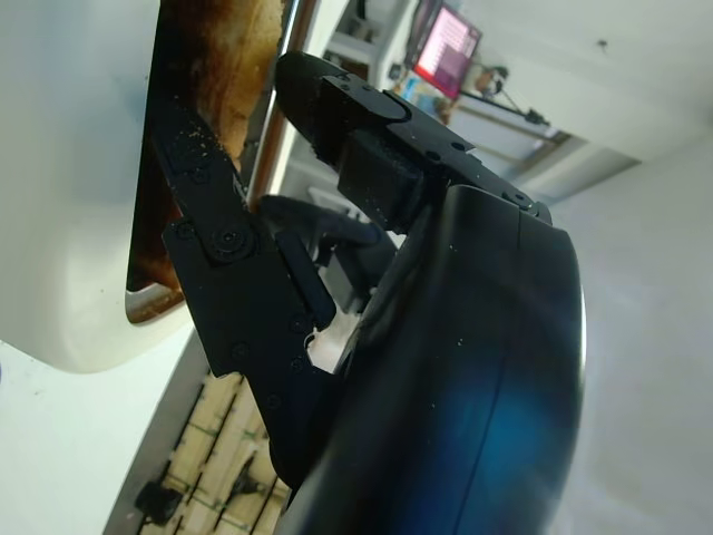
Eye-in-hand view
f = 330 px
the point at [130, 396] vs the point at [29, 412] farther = point at [130, 396]
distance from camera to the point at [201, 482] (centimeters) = 245
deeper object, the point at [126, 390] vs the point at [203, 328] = point at [126, 390]
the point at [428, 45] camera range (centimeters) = 128
